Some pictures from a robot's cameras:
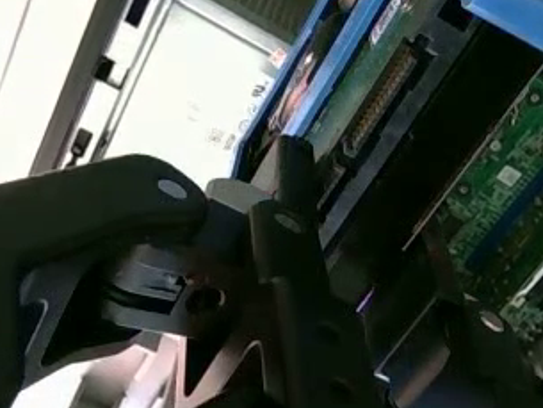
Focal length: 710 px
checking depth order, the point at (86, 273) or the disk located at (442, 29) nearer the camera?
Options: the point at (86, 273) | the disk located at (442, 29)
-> the point at (86, 273)
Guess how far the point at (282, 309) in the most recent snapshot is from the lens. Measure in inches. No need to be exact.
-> 4 inches.
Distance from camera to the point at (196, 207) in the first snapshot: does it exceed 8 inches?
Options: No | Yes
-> No
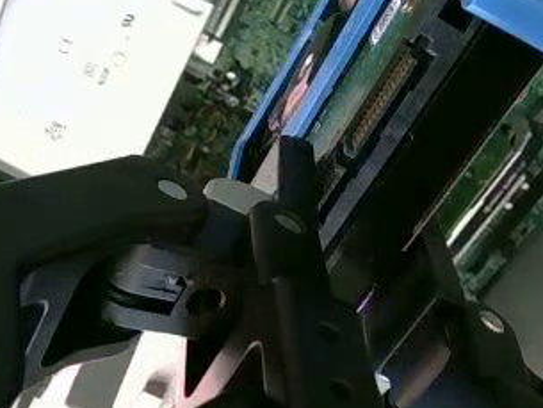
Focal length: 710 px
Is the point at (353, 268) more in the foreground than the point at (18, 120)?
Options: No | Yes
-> Yes
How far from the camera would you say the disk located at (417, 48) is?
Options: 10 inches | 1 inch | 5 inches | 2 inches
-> 5 inches
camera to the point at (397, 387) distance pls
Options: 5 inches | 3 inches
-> 5 inches
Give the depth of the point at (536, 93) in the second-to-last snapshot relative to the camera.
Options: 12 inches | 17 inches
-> 17 inches
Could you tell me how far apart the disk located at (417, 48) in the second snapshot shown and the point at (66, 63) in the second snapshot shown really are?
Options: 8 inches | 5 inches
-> 8 inches
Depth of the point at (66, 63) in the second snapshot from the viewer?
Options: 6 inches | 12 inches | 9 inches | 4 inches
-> 12 inches
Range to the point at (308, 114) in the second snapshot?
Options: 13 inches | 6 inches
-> 6 inches
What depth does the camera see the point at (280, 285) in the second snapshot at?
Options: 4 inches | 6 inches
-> 4 inches
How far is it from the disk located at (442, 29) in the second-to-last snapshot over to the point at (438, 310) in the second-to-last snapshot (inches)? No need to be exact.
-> 2 inches.
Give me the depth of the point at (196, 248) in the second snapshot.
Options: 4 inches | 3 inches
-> 4 inches
